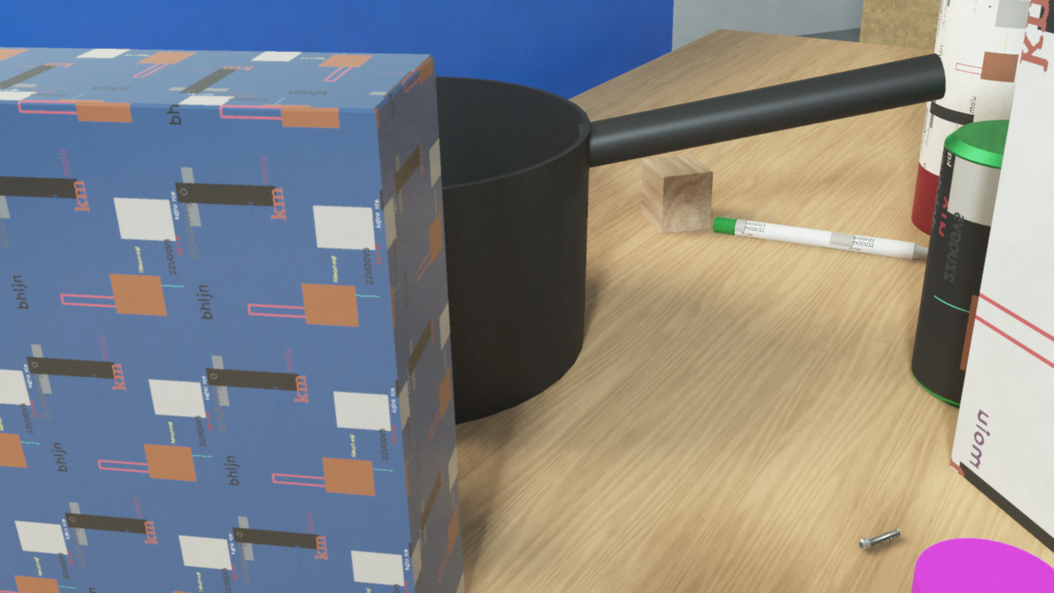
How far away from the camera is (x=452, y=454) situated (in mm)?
357

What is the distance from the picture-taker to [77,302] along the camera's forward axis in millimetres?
291

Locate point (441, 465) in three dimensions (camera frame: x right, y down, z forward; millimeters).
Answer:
(-27, 53, 341)

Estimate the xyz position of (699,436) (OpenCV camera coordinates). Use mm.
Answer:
(77, 62, 486)

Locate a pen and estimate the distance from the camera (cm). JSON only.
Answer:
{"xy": [820, 238], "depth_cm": 67.2}

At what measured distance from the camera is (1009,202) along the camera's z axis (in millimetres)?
403

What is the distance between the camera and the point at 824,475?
45.7 cm

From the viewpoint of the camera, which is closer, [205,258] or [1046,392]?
[205,258]

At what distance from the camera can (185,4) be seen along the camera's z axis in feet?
2.276

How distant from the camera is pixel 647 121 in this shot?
0.522m

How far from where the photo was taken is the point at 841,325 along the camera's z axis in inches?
22.89

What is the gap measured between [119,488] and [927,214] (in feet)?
1.765

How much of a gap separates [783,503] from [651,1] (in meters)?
0.920

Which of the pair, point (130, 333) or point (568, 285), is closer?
point (130, 333)

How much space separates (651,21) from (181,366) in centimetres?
105.7

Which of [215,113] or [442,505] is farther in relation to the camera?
[442,505]

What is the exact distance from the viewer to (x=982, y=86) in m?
0.635
